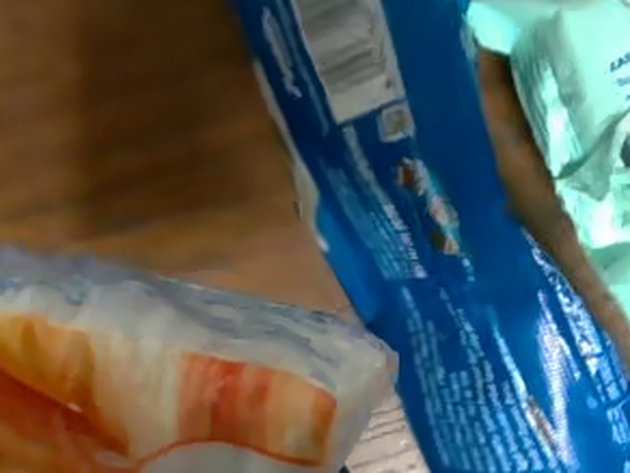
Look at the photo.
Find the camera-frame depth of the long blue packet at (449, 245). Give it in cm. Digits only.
13.7
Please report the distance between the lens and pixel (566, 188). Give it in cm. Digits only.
14.8
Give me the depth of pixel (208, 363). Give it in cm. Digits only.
7.8
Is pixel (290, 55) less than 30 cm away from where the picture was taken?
yes
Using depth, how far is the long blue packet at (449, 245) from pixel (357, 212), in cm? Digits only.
2.2
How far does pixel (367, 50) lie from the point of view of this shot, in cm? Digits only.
13.7
